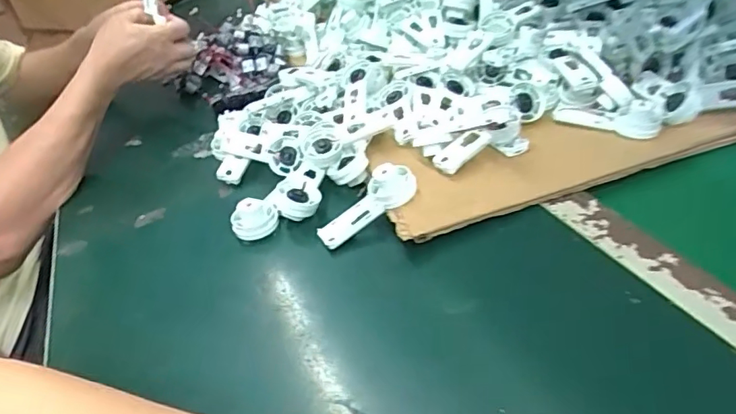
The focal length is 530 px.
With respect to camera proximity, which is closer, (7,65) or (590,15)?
(590,15)

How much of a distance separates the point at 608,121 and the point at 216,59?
560mm

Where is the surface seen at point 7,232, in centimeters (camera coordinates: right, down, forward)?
(-37.2, 2.6, 54.6)

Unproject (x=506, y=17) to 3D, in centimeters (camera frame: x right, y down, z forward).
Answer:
(15.3, -20.9, 58.5)

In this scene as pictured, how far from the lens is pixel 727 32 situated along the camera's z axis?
1.786 feet

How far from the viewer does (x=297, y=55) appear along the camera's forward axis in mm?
802

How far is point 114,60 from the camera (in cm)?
64.7

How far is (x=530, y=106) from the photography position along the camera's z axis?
20.48 inches

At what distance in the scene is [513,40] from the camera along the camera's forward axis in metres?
0.577

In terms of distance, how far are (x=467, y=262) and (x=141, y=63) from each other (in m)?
0.493

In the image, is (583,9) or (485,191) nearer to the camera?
(485,191)

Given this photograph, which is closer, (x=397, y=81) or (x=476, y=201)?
(x=476, y=201)

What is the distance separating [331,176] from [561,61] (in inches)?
10.43

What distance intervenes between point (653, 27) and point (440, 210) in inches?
12.15

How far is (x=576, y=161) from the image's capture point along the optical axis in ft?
1.537

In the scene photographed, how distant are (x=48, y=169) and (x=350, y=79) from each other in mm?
343

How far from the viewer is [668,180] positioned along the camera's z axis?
462 millimetres

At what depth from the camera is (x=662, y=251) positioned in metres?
0.377

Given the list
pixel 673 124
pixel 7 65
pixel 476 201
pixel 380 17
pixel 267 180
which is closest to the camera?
pixel 476 201

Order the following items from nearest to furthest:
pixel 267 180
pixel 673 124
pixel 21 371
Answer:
1. pixel 21 371
2. pixel 673 124
3. pixel 267 180

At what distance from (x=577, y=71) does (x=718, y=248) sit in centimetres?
20.5

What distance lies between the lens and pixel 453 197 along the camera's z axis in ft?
1.454

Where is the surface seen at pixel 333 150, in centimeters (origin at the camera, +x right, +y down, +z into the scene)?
(-3.3, -5.4, 51.2)
